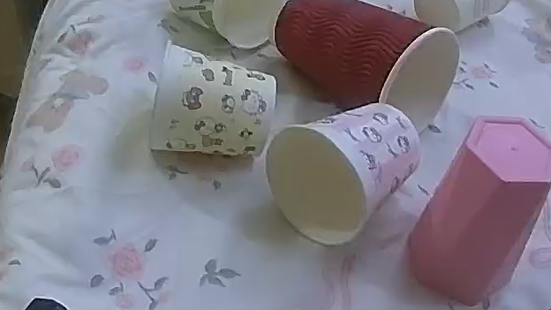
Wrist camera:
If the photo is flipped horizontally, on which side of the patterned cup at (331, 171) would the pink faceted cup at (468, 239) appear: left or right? Left
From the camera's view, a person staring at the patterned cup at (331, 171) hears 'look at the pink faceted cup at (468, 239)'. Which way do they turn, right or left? Right
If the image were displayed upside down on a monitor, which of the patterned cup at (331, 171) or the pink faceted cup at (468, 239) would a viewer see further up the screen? The pink faceted cup
